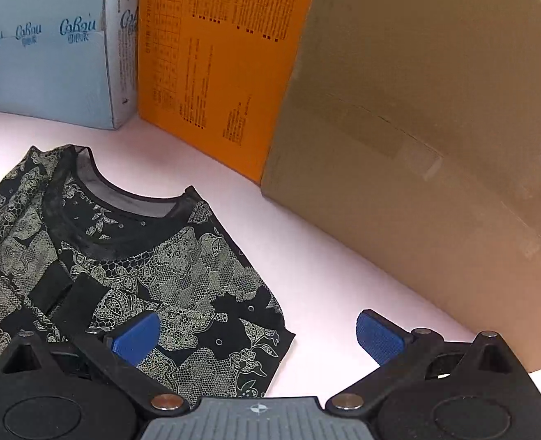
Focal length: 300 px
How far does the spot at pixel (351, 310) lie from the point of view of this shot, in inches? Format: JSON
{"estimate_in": 10.1}
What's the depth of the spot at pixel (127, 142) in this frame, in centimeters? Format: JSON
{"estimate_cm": 32.7}
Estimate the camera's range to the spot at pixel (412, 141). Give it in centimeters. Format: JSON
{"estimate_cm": 19.5}
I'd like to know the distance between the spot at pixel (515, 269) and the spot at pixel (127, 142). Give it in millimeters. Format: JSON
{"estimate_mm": 424}
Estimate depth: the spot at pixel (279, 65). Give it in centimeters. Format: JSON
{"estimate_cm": 22.8}
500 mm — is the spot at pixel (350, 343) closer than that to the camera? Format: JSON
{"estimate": true}
